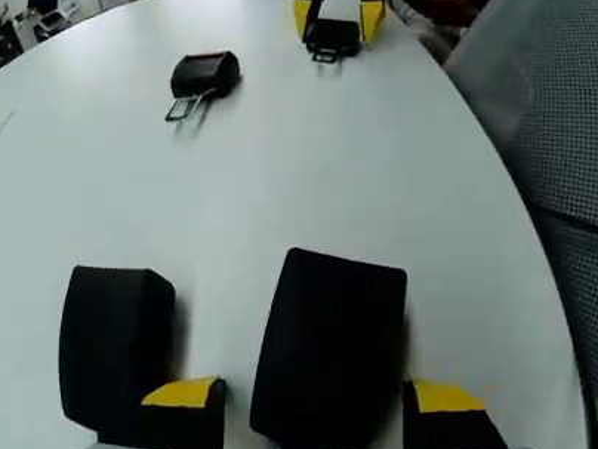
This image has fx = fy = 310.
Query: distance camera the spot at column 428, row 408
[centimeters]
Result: I'd estimate 8 centimeters.
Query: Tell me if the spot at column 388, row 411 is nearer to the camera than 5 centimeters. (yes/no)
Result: No.
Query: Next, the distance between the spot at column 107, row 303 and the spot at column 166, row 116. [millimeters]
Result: Best guess: 162 millimeters.
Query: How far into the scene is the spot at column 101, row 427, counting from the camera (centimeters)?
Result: The spot at column 101, row 427 sits about 9 centimeters away.
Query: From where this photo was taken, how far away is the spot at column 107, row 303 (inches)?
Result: The camera is 4 inches from the spot at column 107, row 303.
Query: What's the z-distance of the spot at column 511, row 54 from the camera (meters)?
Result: Approximately 0.20 meters.
